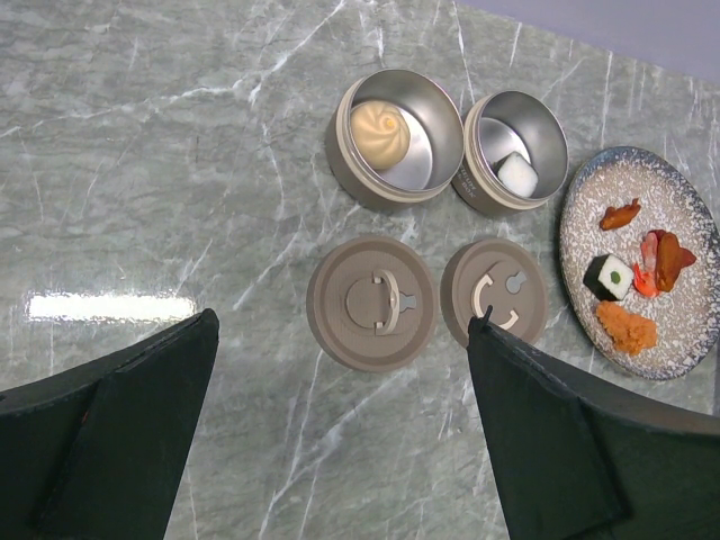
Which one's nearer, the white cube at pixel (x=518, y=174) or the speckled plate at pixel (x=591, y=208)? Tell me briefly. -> The white cube is closer to the camera.
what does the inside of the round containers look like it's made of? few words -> Shiny metal, likely stainless steel
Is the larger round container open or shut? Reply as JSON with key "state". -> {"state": "open"}
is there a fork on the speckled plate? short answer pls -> No, just food pieces
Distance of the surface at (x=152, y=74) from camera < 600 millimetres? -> yep
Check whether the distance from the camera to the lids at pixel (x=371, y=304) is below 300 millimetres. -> nope
